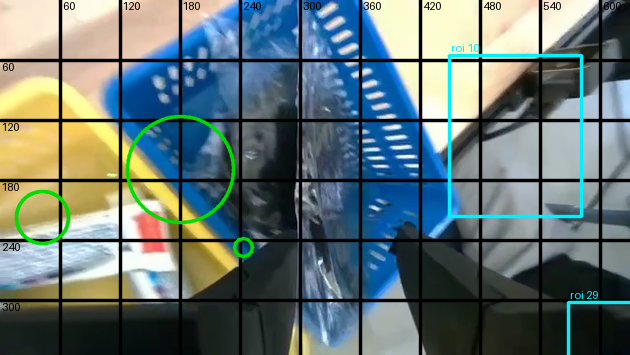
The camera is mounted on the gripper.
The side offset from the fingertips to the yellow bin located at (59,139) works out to 5.0 inches to the left.
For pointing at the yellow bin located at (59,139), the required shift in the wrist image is up.
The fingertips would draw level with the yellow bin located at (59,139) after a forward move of 1.7 inches.
